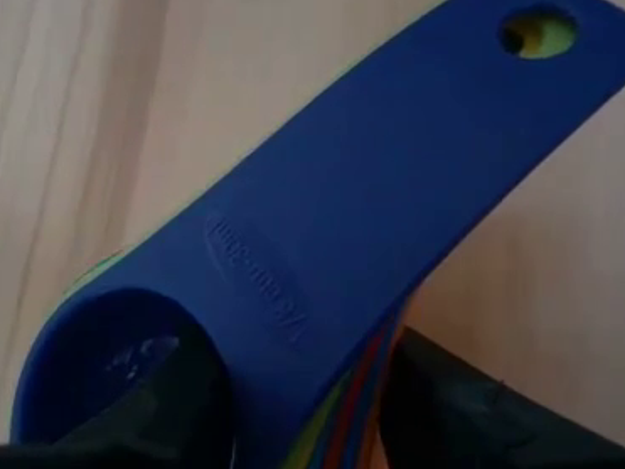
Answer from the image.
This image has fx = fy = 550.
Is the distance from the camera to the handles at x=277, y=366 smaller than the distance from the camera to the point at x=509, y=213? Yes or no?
yes
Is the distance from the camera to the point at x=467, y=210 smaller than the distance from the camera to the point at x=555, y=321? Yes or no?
yes
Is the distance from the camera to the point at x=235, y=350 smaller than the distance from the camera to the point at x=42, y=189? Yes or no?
yes
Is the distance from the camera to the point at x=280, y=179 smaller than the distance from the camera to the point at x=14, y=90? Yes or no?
yes
